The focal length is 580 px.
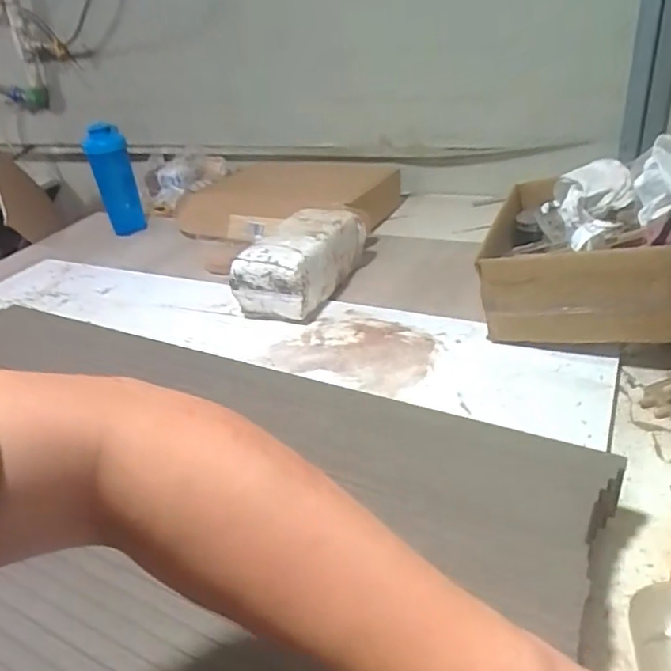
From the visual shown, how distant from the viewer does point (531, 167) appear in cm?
121.5

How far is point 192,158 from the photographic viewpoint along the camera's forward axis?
1.66m

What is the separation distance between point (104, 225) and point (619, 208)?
112.2 centimetres

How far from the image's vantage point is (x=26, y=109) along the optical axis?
2.00 meters

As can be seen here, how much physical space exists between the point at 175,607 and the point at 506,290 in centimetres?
49.6

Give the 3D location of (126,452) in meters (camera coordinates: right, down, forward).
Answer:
(-0.082, 0.046, 0.230)

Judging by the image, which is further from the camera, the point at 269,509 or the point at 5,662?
the point at 5,662

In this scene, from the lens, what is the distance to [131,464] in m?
0.23

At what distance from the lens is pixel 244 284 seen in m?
0.87

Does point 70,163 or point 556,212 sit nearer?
point 556,212

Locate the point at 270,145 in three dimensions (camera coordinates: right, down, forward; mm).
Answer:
(-170, -492, 1516)

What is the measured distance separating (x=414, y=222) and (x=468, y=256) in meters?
0.21

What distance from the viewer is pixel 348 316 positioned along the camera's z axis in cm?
88.8

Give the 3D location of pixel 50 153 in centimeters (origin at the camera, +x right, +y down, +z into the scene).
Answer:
(-101.1, -64.3, 206.7)

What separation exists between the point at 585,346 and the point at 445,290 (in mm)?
352

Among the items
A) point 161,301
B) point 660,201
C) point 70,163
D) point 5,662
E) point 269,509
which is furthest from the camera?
point 70,163

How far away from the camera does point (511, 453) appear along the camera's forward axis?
0.49 meters

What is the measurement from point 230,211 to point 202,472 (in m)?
1.03

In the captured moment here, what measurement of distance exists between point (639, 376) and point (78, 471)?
684 millimetres

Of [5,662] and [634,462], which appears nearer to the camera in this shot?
[5,662]

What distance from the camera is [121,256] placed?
4.361ft

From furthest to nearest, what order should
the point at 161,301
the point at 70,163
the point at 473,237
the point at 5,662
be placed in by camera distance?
the point at 70,163, the point at 473,237, the point at 161,301, the point at 5,662

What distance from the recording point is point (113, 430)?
9.15 inches
